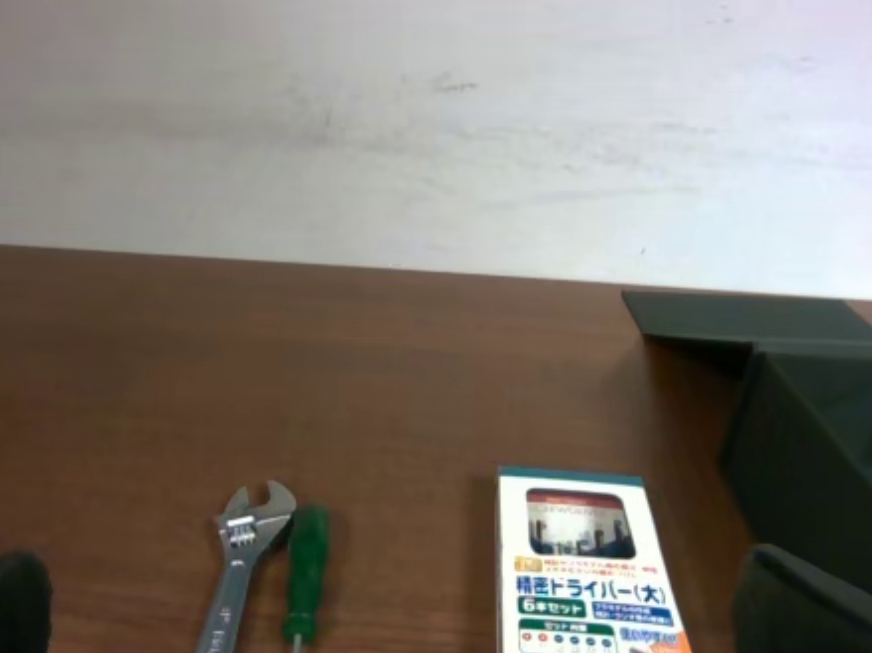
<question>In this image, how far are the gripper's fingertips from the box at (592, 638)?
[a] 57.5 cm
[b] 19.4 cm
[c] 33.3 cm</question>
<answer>[b] 19.4 cm</answer>
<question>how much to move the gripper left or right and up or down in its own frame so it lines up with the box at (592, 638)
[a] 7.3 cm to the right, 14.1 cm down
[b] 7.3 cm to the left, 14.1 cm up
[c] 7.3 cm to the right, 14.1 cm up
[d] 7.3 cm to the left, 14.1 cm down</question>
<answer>[a] 7.3 cm to the right, 14.1 cm down</answer>
